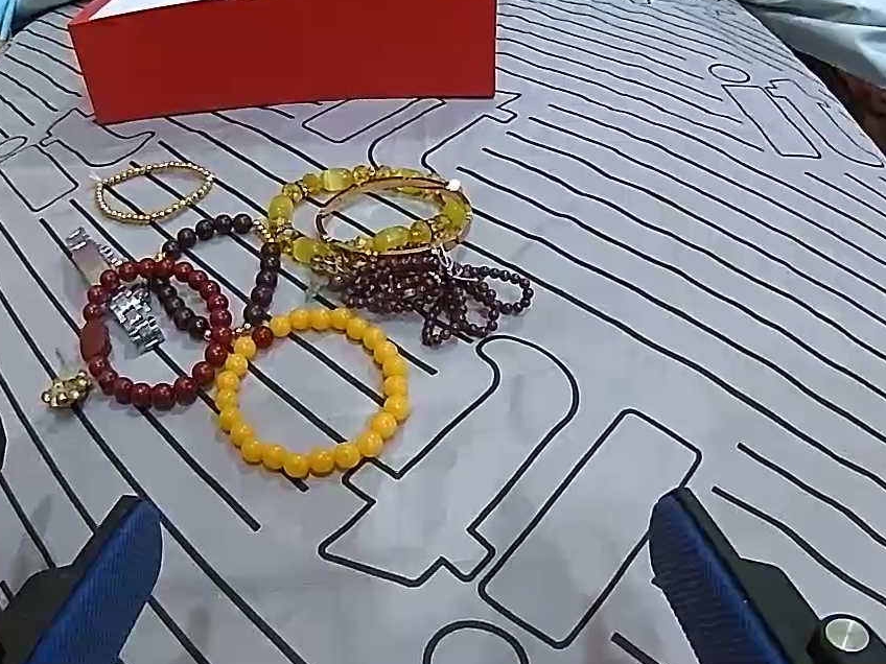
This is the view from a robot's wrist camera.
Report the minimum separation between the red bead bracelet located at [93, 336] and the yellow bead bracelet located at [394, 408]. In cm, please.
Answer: 1.7 centimeters
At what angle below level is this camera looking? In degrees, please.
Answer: 49°
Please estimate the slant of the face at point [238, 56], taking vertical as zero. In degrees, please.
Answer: 1°
